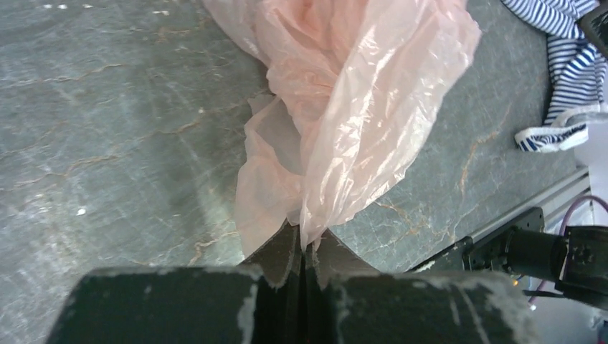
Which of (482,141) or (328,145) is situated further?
(482,141)

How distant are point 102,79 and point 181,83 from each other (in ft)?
0.167

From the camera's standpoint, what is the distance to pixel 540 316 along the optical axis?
50.3 cm

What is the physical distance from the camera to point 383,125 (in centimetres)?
13.3

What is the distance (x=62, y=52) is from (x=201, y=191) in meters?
0.127

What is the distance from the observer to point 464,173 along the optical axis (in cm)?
40.3

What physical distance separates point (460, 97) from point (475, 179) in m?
0.112

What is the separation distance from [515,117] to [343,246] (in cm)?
49.0

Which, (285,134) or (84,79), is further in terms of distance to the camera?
(285,134)

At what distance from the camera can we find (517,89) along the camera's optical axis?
46.8 centimetres

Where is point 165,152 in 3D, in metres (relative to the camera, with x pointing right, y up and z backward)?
(-0.106, 0.015, -0.228)

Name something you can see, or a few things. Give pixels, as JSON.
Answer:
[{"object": "film", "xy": [343, 107]}]

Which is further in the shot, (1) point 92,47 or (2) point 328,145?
(1) point 92,47

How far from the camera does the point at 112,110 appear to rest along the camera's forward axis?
21.1cm

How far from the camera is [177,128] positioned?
0.232 metres

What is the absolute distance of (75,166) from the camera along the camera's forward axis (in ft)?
0.659

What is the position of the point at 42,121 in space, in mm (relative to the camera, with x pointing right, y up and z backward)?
(-167, 32, -193)

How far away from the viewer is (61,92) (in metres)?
0.197
